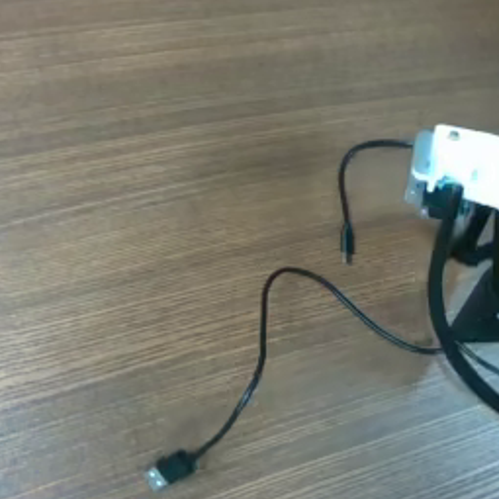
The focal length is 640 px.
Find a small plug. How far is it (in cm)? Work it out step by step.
Location: (175, 466)
Opposite edges: (147, 480), (193, 457)
Size in the image = √((193 - 147)² + (480 - 457)²) = 51 px
Real size ≈ 2.7 cm
Depth = focal length × real size / size in the image = 640 × 2.7 / 51 = 33.9 cm
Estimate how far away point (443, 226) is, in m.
0.354
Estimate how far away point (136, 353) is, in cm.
37.7
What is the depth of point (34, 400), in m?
0.353
